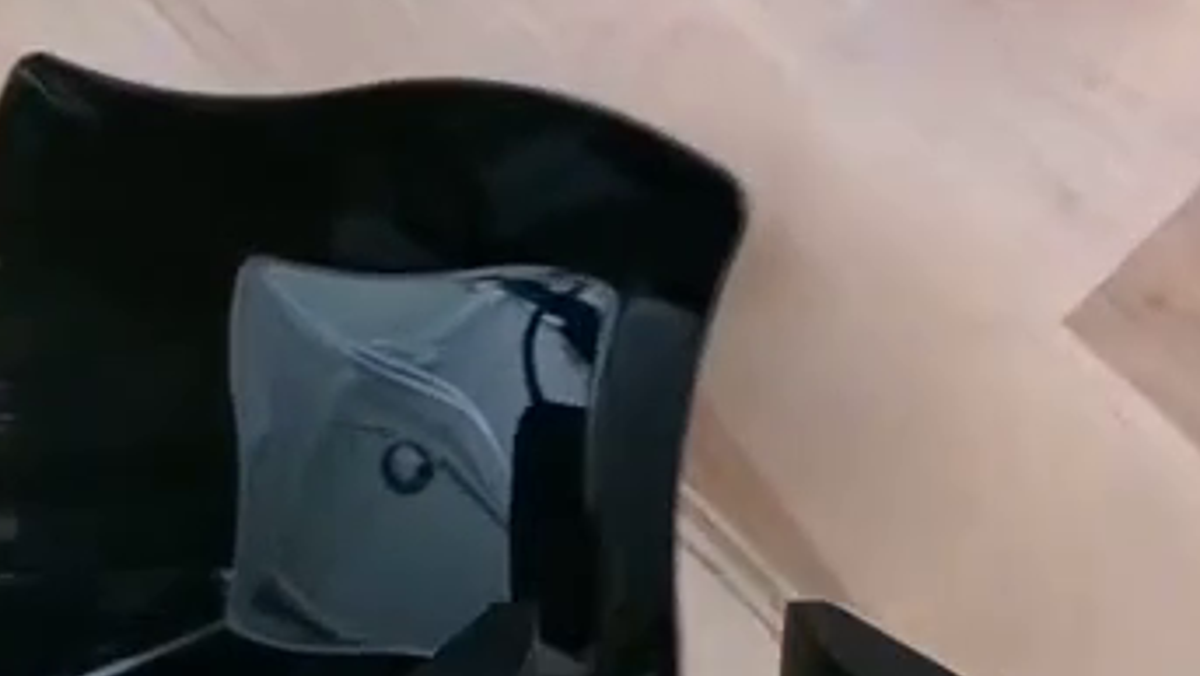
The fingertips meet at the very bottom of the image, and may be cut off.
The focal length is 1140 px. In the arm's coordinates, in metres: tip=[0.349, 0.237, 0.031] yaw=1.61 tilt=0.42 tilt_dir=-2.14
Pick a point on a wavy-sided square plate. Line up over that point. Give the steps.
Wavy-sided square plate: pixel (306, 523)
Going straight down, the gripper lands at: (750, 568)
Error right in the image: about -0.053 m
Error up in the image: about 0.005 m
Image right, in the arm's axes = (cos(yaw), sin(yaw)) = (cos(1.61), sin(1.61)) = (-0.039, 0.999)
Image up, in the arm's axes = (-sin(yaw), cos(yaw)) = (-0.999, -0.039)
Move = error right * image right + error up * image up = -0.053 * (-0.039, 0.999) + 0.005 * (-0.999, -0.039) = (-0.003, -0.053) m
New position = tip + move = (0.349, 0.237) + (-0.003, -0.053) = (0.346, 0.184) m
Distance to move = sqrt((-0.003)^2 + (-0.053)^2) = 0.053 m
Already lined up (within 0.02 m)? 0.053 >= 0.02, so no
